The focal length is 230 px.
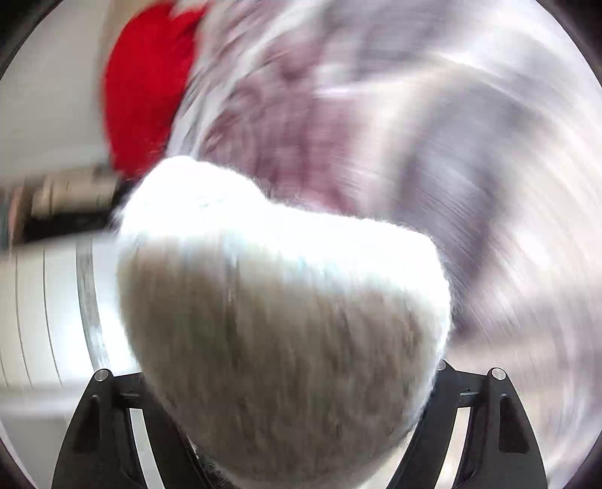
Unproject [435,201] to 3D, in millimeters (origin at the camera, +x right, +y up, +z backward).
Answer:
(88, 35, -133)

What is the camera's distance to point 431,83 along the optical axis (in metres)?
0.10

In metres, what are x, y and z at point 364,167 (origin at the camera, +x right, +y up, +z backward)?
(0.049, 0.069, -0.170)

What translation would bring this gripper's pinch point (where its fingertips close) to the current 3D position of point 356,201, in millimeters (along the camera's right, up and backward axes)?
(44, 80, -53)

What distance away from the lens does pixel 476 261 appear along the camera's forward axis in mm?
117

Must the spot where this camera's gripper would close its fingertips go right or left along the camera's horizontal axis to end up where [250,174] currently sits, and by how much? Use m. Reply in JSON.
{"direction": "left", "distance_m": 0.070}

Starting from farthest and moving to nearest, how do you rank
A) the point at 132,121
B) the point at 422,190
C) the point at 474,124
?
the point at 132,121
the point at 422,190
the point at 474,124

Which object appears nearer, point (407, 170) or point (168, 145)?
point (407, 170)

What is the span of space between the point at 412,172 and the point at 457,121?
0.164 ft

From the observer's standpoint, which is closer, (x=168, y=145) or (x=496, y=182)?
(x=496, y=182)

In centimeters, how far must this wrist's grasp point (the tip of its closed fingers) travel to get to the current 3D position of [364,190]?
10.9

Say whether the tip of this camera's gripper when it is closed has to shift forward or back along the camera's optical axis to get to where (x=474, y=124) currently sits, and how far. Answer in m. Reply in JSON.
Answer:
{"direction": "back", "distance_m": 0.035}

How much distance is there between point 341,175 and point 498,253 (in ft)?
0.45

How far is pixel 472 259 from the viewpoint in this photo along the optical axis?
0.12 meters

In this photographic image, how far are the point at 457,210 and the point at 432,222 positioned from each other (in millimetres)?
20

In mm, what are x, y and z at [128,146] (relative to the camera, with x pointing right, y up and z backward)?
(-728, 455, -702)

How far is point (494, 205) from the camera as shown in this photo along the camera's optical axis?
10.2cm

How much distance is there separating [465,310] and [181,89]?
0.91m

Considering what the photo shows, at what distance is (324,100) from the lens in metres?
0.18

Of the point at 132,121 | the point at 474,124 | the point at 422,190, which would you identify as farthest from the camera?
the point at 132,121

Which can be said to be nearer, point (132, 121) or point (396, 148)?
point (396, 148)

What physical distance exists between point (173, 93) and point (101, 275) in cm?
112.5

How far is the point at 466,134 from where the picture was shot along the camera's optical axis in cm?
10.1

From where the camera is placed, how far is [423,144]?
0.13 metres

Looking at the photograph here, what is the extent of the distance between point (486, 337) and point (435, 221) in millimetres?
89

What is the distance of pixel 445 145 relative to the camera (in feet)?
0.38

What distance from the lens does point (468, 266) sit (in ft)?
0.40
